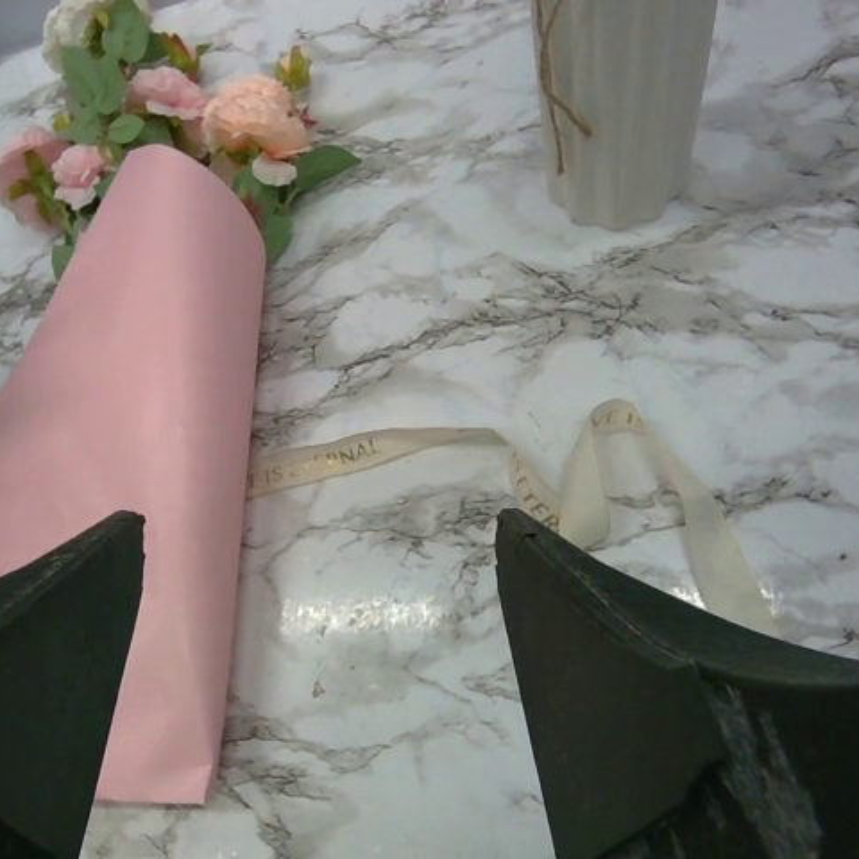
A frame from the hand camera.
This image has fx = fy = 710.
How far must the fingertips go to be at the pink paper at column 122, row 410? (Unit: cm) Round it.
27 centimeters

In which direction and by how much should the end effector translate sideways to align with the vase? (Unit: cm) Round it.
13 centimeters to the right

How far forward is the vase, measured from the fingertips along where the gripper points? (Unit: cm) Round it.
25 centimeters

